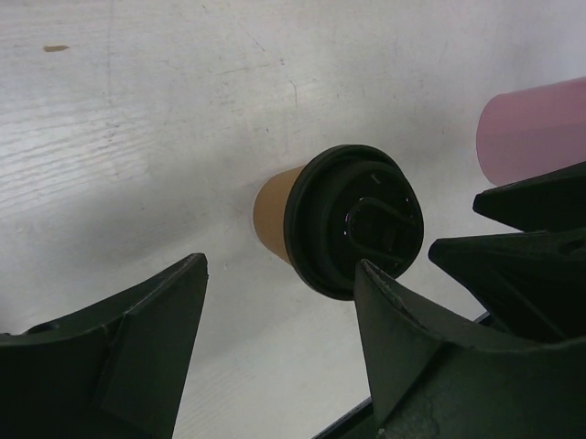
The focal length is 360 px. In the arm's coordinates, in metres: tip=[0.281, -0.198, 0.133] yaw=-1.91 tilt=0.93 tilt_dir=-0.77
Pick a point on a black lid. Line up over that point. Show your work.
Black lid: at (352, 210)
Spot straight below the gripper: (202, 235)
Gap right in the picture: about 0.052 m
Gap up in the picture: about 0.021 m
Picture right, in the arm's axes = (cos(yaw), sin(yaw)) = (cos(-1.91), sin(-1.91)) = (-0.333, -0.943)
Picture up, in the arm's axes = (-sin(yaw), cos(yaw)) = (0.943, -0.333)
Move = gap right * picture right + gap up * picture up = 0.052 * (-0.333, -0.943) + 0.021 * (0.943, -0.333) = (0.002, -0.056) m
Goal = tip + move = (0.281, -0.198) + (0.002, -0.056) = (0.283, -0.254) m
Length of the move = sqrt(0.002^2 + (-0.056)^2) = 0.056 m
Already lined up (within 0.02 m)? 0.056 >= 0.02, so no
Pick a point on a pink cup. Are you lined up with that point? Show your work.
Pink cup: at (532, 130)
Spot straight below the gripper: (202, 235)
Gap right in the picture: about 0.298 m
Gap up in the picture: about 0.094 m
Picture right, in the arm's axes = (cos(yaw), sin(yaw)) = (cos(-1.91), sin(-1.91)) = (-0.333, -0.943)
Picture up, in the arm's axes = (-sin(yaw), cos(yaw)) = (0.943, -0.333)
Move = gap right * picture right + gap up * picture up = 0.298 * (-0.333, -0.943) + 0.094 * (0.943, -0.333) = (-0.011, -0.312) m
Goal = tip + move = (0.281, -0.198) + (-0.011, -0.312) = (0.270, -0.510) m
Length of the move = sqrt((-0.011)^2 + (-0.312)^2) = 0.312 m
Lined up (within 0.02 m)? 0.312 >= 0.02, so no
